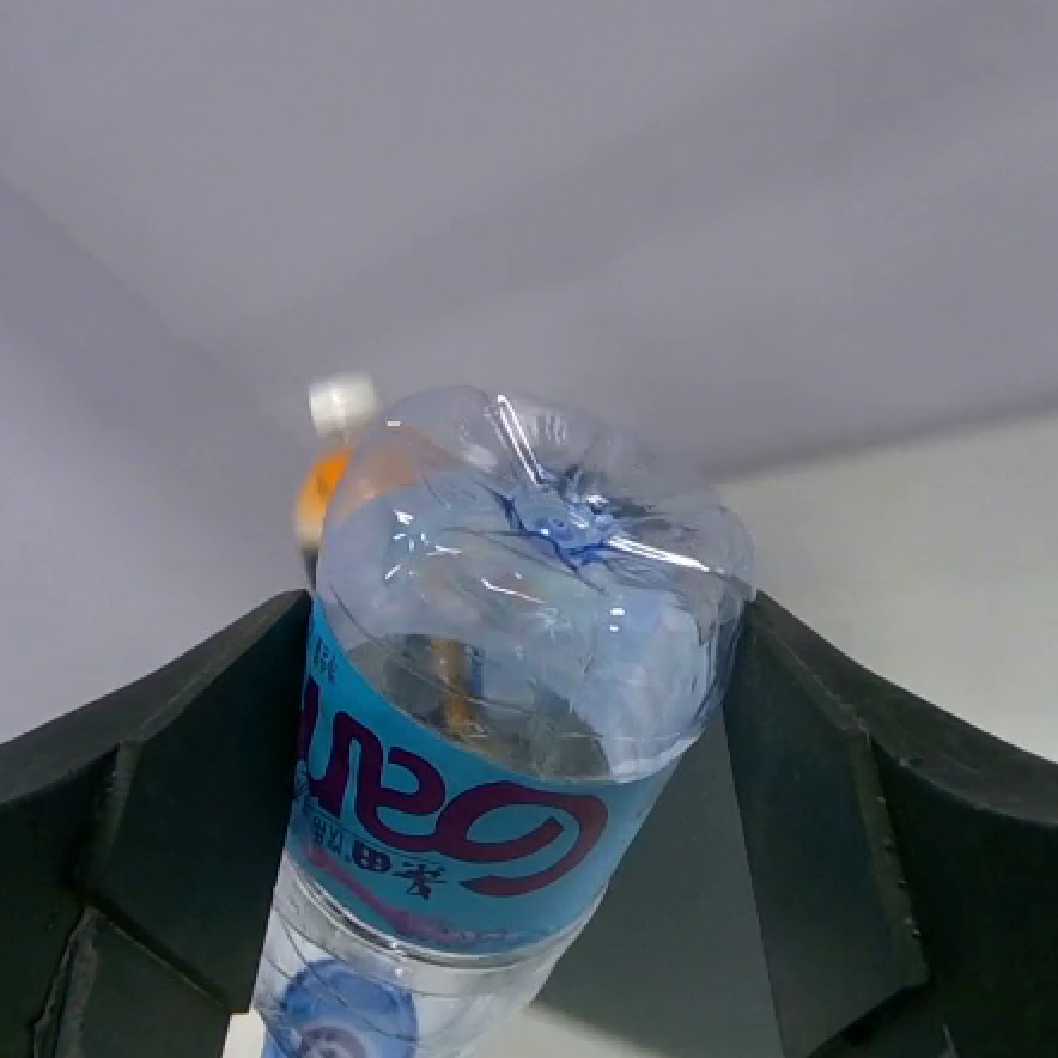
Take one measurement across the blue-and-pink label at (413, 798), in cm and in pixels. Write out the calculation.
True size ≈ 4.7 cm
Edges: (299, 743), (601, 888)
Size in pixels = √((601 - 299)² + (888 - 743)²) = 335 px
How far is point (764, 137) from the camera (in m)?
0.528
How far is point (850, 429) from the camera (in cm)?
68.2
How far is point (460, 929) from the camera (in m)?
0.129
